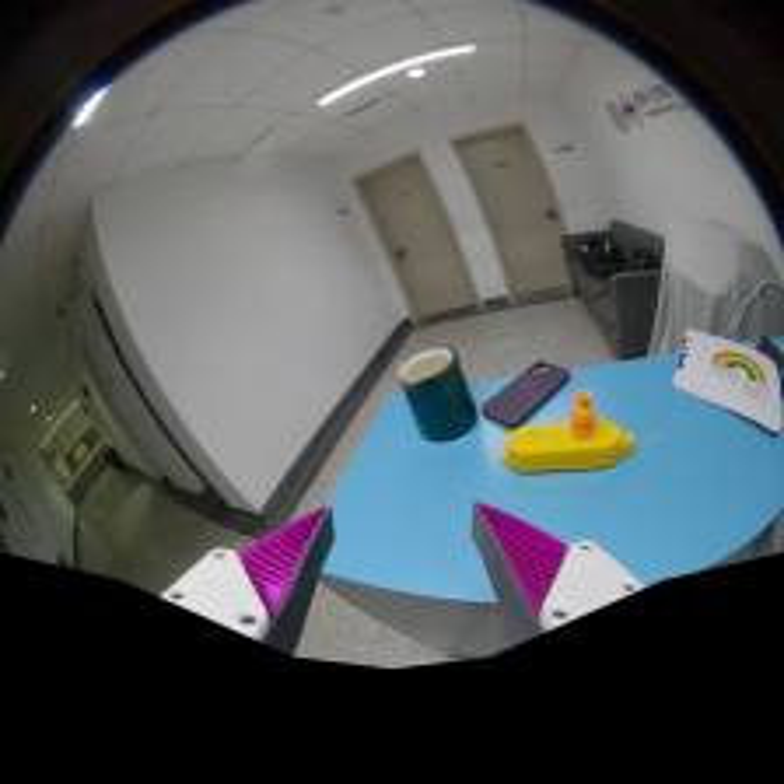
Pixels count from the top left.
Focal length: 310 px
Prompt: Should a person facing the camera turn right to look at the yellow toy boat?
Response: no

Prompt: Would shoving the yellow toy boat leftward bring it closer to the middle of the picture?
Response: yes

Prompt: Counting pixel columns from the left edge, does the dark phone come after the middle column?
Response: yes

